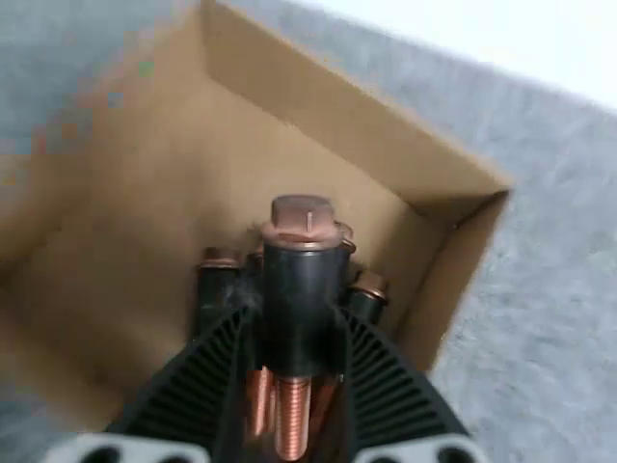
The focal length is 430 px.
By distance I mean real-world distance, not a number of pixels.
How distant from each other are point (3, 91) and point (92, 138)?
0.248 ft

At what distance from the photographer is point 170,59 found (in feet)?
0.63

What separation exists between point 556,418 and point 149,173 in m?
0.22

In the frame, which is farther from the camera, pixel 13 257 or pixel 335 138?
pixel 335 138

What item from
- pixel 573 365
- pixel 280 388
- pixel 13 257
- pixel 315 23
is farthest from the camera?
pixel 315 23

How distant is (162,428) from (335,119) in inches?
6.35

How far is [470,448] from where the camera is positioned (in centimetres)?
7.5

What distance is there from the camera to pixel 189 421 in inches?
3.22

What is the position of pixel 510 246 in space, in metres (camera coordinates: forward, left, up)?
(0.233, -0.102, -0.008)

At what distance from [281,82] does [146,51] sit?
61mm

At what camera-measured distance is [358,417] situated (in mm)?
86

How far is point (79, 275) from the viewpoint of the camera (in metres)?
0.19

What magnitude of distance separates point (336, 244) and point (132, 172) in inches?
5.22

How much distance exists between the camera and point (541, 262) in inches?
9.14

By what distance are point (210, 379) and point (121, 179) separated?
0.14 m

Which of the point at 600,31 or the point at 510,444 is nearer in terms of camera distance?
the point at 510,444

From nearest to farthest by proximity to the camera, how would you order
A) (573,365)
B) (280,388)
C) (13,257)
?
(280,388) → (13,257) → (573,365)

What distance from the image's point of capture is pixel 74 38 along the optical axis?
229 mm

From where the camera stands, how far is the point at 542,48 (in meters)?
0.25

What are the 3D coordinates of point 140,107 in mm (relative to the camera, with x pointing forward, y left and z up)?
(194, 79, 55)

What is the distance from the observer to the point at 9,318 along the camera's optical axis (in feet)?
0.57

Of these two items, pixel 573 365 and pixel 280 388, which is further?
pixel 573 365

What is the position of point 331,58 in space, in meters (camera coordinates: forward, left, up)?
(0.259, -0.007, 0.103)
